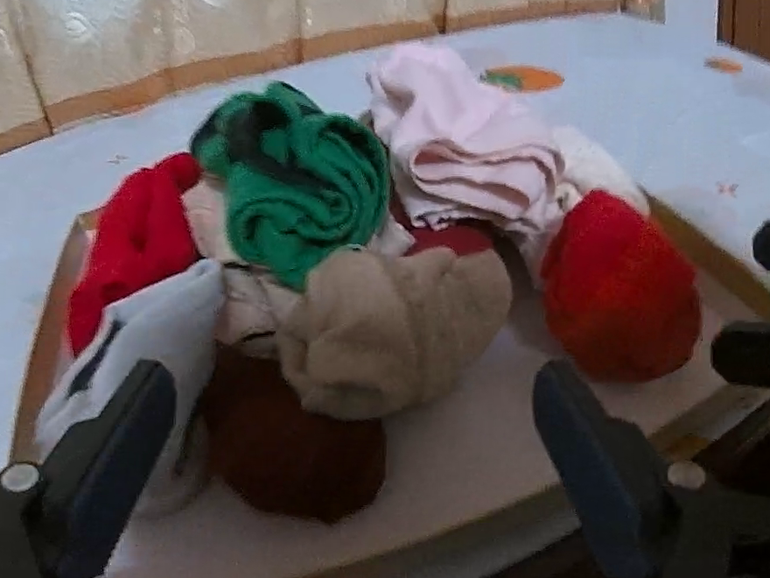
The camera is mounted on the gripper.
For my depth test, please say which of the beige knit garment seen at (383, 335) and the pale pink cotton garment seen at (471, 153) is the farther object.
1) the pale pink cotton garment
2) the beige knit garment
1
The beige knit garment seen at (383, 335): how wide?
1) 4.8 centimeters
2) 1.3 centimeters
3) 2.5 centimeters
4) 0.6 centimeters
1
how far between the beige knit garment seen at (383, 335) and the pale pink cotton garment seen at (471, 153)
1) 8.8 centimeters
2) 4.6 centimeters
1
